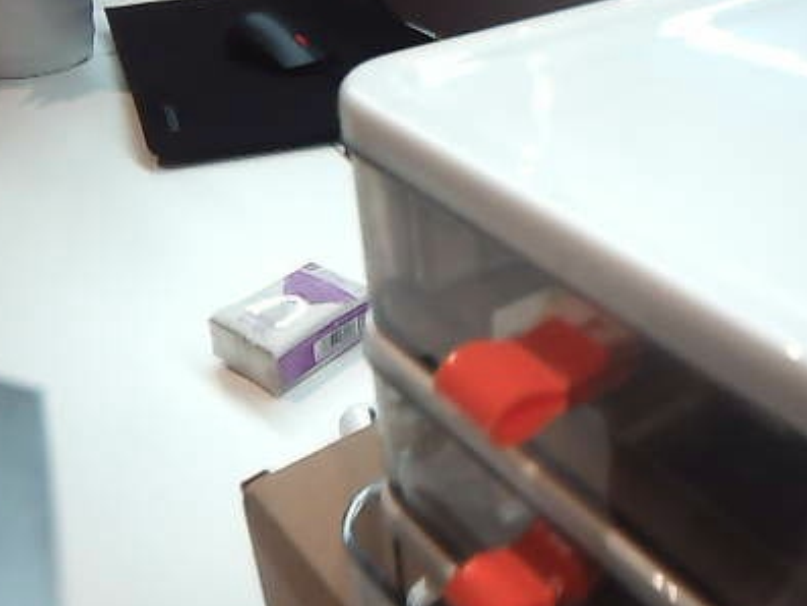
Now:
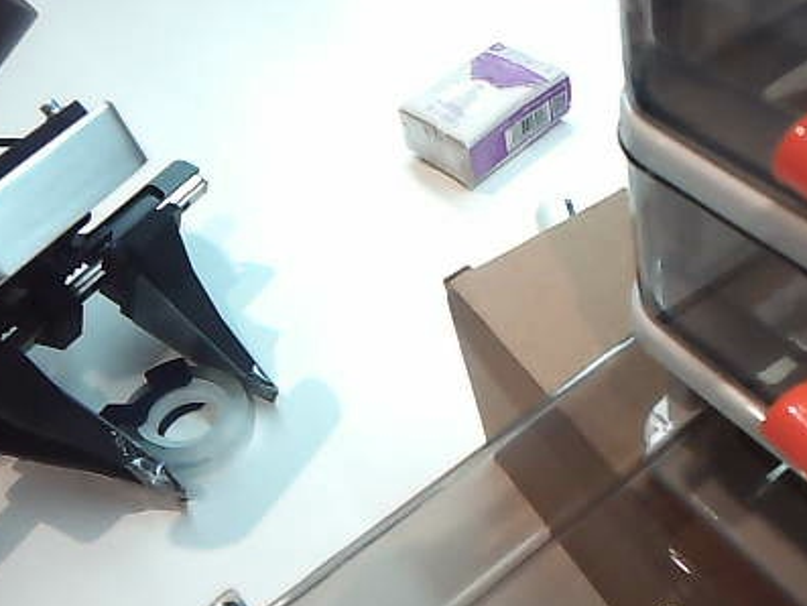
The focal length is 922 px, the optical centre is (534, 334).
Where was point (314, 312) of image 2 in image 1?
[101, 518]
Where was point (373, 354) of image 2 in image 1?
[161, 561]
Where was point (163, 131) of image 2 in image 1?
out of view
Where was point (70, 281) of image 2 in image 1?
out of view
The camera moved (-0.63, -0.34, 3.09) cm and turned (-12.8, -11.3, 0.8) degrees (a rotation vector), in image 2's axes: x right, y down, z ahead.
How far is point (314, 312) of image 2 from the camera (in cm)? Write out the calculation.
In image 1: (101, 518)
Lens distortion: small
Corrected for the turn = (101, 518) rotated by (12.8, 11.3, -0.8) degrees = (314, 308)
Shift in y = 308 − 312 = -4 px, too small to triangulate
Estimated depth ≈ 41.7 cm
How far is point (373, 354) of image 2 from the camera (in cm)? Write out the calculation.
In image 1: (161, 561)
Lens distortion: small
Corrected for the turn = (161, 561) rotated by (12.8, 11.3, -0.8) degrees = (369, 347)
Shift in y = 347 − 354 = -7 px, too small to triangulate
Estimated depth ≈ 39.5 cm
